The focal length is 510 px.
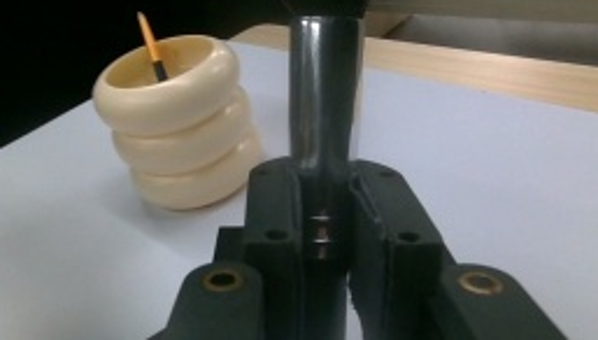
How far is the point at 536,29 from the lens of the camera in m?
1.53

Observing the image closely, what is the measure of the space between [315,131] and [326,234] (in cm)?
1.7

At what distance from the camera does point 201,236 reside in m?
0.34

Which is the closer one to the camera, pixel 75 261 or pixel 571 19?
pixel 75 261

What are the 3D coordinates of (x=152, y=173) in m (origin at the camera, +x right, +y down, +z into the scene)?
(-0.101, 0.002, 0.344)

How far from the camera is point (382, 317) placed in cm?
7.4

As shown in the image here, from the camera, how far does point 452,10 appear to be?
1.59m

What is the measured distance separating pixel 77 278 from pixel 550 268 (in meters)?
0.28

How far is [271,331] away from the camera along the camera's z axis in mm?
72

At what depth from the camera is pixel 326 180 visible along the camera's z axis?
8.4cm

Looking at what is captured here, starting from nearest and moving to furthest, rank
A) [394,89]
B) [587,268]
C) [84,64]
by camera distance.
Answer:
1. [587,268]
2. [394,89]
3. [84,64]

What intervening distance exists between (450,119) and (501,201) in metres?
0.10

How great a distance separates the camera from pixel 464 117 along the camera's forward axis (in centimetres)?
38.7

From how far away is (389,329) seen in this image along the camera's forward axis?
0.07 m

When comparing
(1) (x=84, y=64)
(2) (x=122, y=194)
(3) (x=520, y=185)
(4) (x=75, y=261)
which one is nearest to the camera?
(3) (x=520, y=185)

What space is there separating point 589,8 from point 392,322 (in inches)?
60.44

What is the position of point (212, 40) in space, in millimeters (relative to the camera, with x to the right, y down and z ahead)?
(-60, -89, 348)

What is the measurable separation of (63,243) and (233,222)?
0.13m

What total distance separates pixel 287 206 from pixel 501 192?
0.891 feet

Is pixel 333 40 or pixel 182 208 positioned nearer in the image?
pixel 333 40

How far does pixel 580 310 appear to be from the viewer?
24.1 cm

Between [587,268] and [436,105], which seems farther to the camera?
[436,105]

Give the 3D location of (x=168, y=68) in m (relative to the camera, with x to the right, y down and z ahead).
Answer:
(-0.098, -0.076, 0.374)
